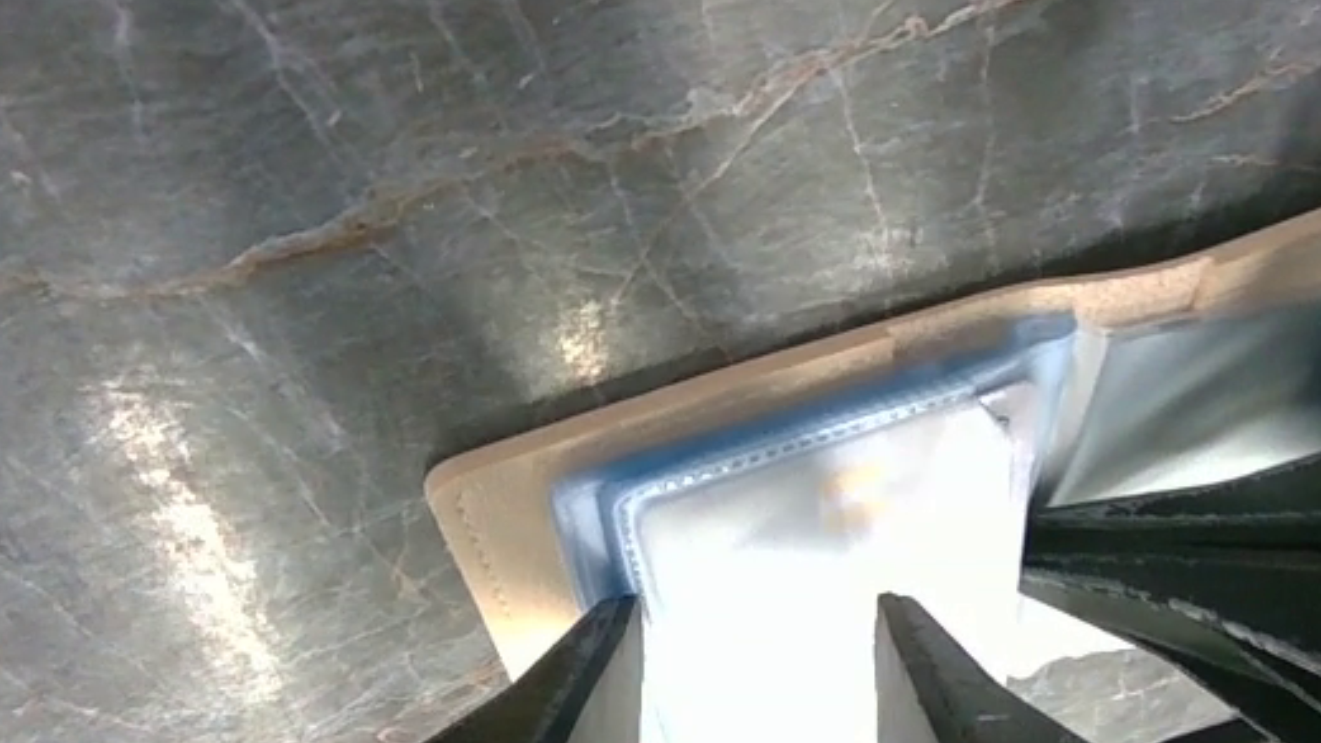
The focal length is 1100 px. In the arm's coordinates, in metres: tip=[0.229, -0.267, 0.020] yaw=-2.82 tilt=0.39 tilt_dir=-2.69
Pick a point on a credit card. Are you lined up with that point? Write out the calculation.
Credit card: at (794, 559)
Spot straight below the gripper: (743, 595)
Gap right in the picture ≈ 0.008 m
Gap up in the picture ≈ 0.005 m
Picture right, in the arm's axes = (cos(yaw), sin(yaw)) = (cos(-2.82), sin(-2.82)) = (-0.949, -0.316)
Picture up, in the arm's axes = (-sin(yaw), cos(yaw)) = (0.316, -0.949)
Move = gap right × picture right + gap up × picture up = 0.008 × (-0.949, -0.316) + 0.005 × (0.316, -0.949) = (-0.006, -0.007) m
Target = tip + move = (0.229, -0.267) + (-0.006, -0.007) = (0.223, -0.274) m
Distance to move = √((-0.006)² + (-0.007)²) = 0.009 m
Lined up (within 0.02 m)? 0.009 < 0.02, so yes
